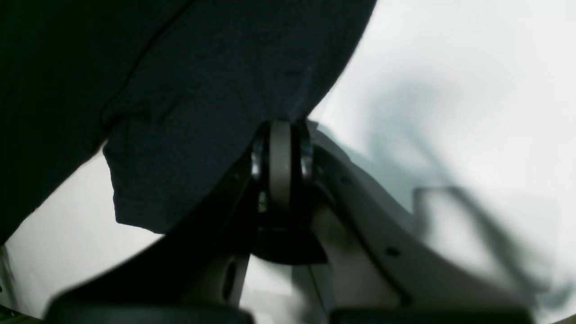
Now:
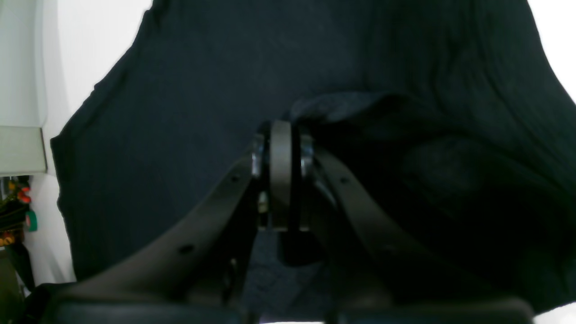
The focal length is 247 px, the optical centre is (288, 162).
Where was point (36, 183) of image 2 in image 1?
out of view
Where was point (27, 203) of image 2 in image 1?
out of view
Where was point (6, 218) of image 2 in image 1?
out of view
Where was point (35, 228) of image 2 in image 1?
out of view
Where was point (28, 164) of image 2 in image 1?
out of view
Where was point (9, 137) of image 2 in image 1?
out of view
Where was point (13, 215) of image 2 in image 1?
out of view
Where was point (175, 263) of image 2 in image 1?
on the gripper
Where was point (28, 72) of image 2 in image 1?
out of view
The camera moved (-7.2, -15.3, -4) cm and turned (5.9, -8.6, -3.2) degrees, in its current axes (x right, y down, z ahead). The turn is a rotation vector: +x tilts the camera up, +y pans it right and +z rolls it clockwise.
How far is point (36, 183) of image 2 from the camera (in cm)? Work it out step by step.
Match in image 1: out of view, so can't triangulate
Depth ≈ 58.4 cm
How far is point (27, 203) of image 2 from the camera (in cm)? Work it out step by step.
Match in image 1: out of view, so can't triangulate
Depth ≈ 62.0 cm
